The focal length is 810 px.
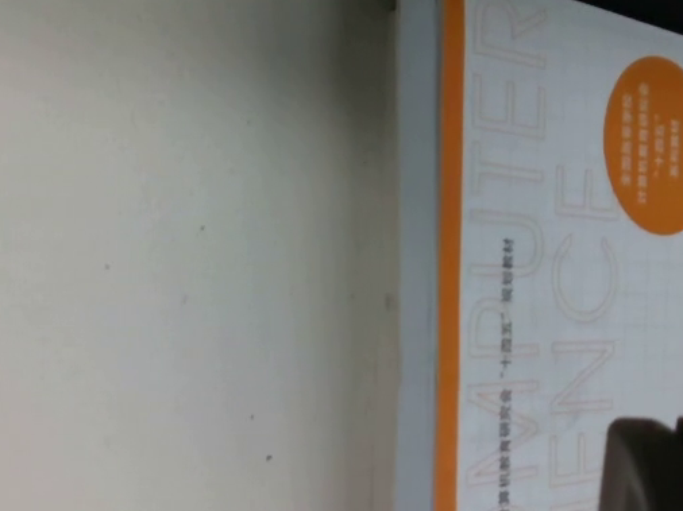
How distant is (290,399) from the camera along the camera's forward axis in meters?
0.240

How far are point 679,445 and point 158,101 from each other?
0.170m

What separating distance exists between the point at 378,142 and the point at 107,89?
3.44 inches

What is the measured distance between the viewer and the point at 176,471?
0.720 ft

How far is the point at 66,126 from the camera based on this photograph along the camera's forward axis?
0.705ft

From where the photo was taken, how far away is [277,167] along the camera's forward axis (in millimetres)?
244

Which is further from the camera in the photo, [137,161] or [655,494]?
[137,161]

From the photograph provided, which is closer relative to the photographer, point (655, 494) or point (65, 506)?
point (655, 494)

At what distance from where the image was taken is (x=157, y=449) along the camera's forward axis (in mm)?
217

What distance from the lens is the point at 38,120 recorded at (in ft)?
0.694

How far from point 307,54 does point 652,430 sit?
178mm

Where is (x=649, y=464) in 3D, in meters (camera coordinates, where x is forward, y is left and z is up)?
(0.094, -0.036, -0.024)

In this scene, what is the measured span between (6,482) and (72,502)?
0.055 ft

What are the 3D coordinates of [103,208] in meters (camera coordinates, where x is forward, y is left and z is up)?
(0.217, 0.063, 0.012)

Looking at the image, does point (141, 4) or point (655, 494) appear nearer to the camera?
point (655, 494)

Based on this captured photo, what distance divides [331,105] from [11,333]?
0.380ft

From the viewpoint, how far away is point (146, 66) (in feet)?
0.736

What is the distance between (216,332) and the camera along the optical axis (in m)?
0.229

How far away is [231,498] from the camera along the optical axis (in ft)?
0.746

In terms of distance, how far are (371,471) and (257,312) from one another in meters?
0.064

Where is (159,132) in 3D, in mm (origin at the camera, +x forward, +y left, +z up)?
(226, 50, 34)
